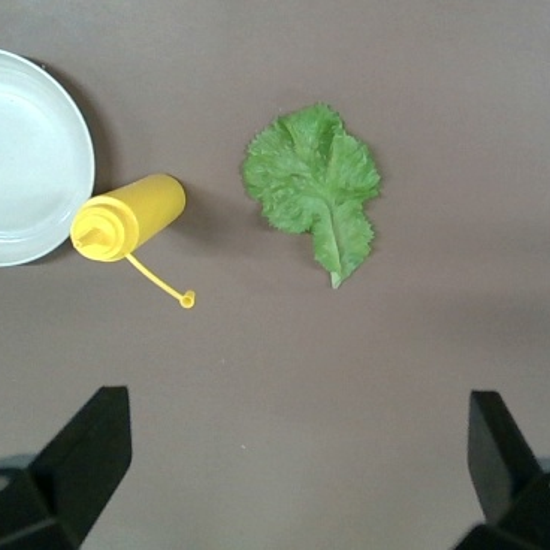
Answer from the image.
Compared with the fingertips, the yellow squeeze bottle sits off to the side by 0.140 metres left.
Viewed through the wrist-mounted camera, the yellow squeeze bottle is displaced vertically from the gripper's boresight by 0.015 metres up.
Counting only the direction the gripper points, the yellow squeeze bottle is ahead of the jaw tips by 0.245 metres.
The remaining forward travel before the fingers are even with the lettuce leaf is 0.370 metres.
